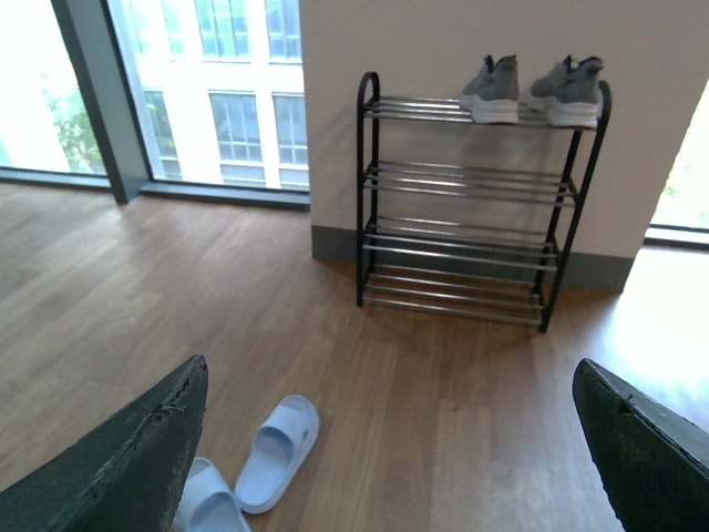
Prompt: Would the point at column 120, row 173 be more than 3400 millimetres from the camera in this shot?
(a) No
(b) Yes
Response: a

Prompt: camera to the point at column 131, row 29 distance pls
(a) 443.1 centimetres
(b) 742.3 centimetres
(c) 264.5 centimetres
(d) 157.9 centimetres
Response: d

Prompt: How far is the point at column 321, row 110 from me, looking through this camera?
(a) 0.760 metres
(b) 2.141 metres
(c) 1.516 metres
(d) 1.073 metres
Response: d

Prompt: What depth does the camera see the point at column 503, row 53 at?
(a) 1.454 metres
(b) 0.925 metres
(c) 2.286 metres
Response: b

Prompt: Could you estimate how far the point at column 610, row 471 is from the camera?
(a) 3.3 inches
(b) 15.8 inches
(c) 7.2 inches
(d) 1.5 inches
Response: a

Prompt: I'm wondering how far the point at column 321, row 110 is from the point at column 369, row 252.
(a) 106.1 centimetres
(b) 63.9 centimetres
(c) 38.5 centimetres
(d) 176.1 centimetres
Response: c

